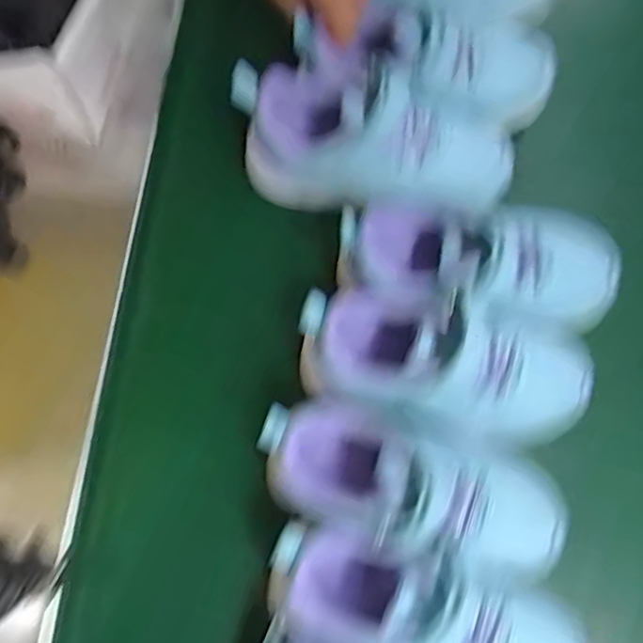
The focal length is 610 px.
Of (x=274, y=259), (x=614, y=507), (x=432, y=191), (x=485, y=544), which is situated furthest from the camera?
(x=614, y=507)

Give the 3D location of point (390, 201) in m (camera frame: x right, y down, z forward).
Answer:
(0.045, -0.079, 0.404)

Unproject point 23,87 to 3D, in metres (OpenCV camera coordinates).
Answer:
(-0.179, -0.140, 0.368)

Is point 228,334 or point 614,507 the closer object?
point 228,334

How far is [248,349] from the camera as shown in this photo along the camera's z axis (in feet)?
1.44

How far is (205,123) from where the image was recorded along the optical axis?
46.4 centimetres

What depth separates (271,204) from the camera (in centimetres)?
43.6

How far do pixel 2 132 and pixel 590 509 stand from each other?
889 millimetres

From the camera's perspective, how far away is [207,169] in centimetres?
46.2

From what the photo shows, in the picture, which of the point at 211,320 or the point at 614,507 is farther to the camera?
the point at 614,507

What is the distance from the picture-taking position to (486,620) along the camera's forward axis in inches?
13.03

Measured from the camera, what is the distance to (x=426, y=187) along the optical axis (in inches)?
15.70

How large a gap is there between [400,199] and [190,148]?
0.17 meters

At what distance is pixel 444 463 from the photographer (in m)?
0.36

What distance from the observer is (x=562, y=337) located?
400mm

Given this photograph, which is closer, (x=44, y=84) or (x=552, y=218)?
(x=44, y=84)

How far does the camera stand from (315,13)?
1.260 feet

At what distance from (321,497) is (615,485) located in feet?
2.28

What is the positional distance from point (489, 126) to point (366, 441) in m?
0.23

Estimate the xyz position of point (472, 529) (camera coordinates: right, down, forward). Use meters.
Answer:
(0.086, 0.119, 0.351)

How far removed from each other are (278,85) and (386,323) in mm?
171

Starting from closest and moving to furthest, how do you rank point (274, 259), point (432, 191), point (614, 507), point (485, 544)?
point (485, 544) → point (432, 191) → point (274, 259) → point (614, 507)

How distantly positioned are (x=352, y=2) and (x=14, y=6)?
0.657 ft
